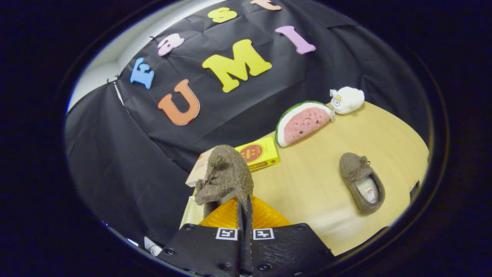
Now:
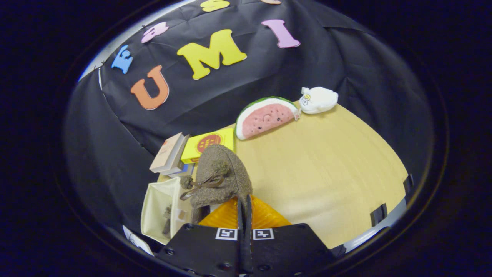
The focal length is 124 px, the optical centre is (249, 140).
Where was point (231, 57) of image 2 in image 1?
[257, 67]
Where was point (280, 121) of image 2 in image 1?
[319, 123]
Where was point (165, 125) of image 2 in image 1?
[198, 140]
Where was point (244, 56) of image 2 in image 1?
[269, 65]
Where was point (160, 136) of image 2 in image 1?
[192, 151]
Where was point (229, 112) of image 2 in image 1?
[264, 123]
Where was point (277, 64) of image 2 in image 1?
[301, 70]
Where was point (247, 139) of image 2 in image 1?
[289, 145]
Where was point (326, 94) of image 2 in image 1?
[354, 93]
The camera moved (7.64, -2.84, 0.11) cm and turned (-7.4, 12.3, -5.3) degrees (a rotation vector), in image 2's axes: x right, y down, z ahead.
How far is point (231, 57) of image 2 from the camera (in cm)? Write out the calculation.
Match in image 1: (257, 67)
Lens distortion: too large to triangulate
Depth: about 57.4 cm
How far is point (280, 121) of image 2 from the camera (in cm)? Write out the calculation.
Match in image 1: (319, 123)
Lens distortion: too large to triangulate
Depth: about 52.7 cm
